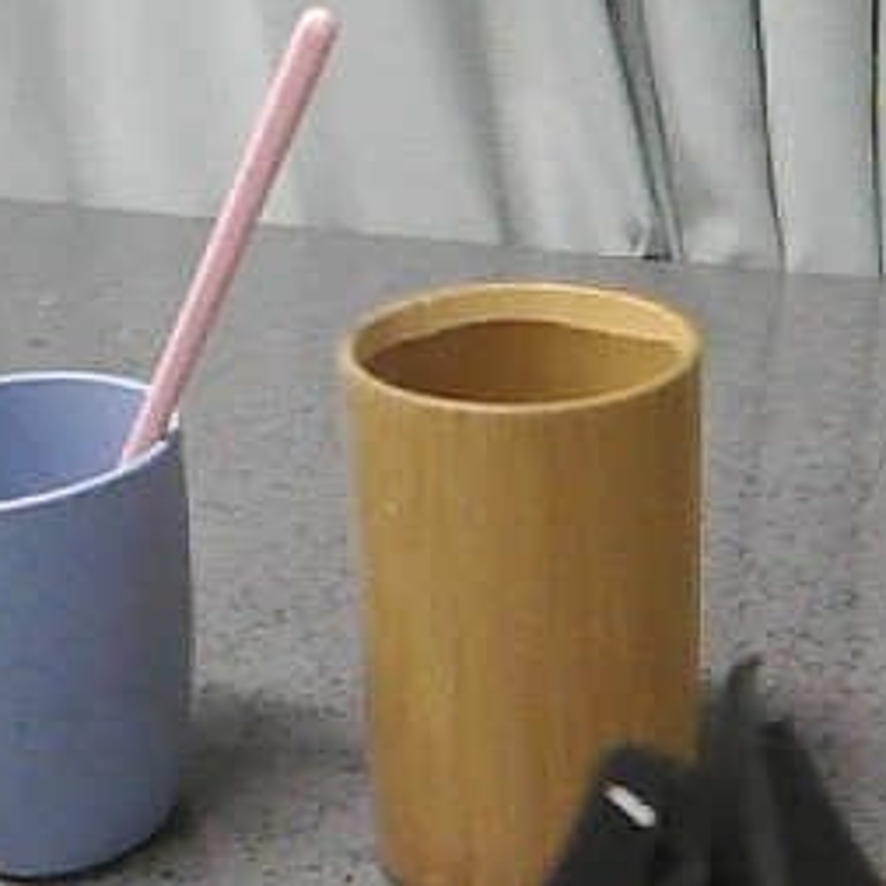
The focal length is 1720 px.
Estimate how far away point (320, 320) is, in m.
0.78
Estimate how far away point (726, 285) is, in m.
0.81
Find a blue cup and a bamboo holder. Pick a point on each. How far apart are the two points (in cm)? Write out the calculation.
Blue cup: at (19, 565), depth: about 37.0 cm
Bamboo holder: at (523, 414), depth: about 34.1 cm
Difference in the image plane: about 11.5 cm
Depth difference = 37.0 - 34.1 = 2.9 cm
Distance = sqrt(difference in the image plane^2 + depth difference^2) = sqrt(11.5^2 + 2.9^2) = 11.9 cm
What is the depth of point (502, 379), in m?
0.40
